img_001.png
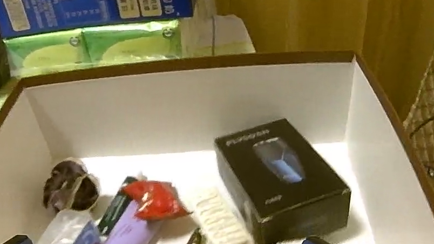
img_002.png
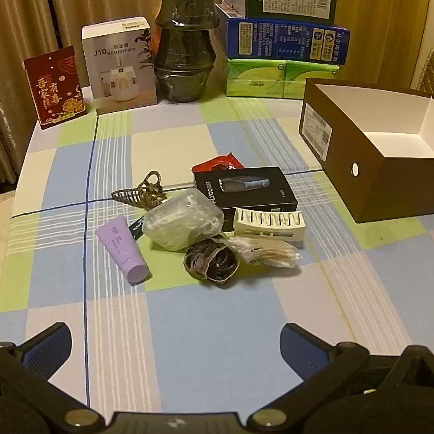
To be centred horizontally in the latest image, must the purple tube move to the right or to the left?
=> Right
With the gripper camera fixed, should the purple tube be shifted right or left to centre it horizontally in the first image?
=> Right
